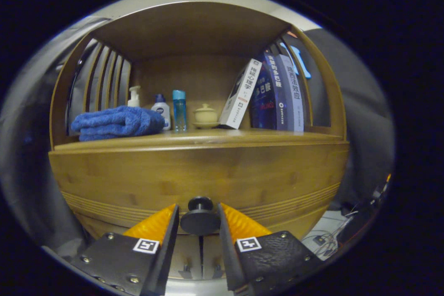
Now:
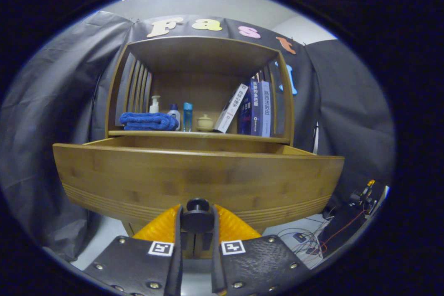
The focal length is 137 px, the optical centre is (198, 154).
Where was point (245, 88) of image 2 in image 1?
[258, 63]
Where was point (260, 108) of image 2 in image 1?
[284, 89]
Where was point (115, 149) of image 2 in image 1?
moved
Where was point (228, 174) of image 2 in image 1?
moved
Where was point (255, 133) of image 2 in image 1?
[283, 127]
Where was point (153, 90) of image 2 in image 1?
[133, 82]
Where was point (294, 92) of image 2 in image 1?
[307, 76]
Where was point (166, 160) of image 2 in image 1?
moved
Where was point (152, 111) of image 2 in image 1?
[130, 108]
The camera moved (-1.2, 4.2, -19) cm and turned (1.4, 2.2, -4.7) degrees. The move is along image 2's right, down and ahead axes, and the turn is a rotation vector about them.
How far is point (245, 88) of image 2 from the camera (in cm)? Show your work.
Same point in image 1: (258, 63)
Lens distortion: too large to triangulate
Depth by eye ≈ 47.6 cm
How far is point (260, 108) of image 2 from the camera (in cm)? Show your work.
Same point in image 1: (284, 89)
Lens distortion: too large to triangulate
Depth by eye ≈ 46.0 cm
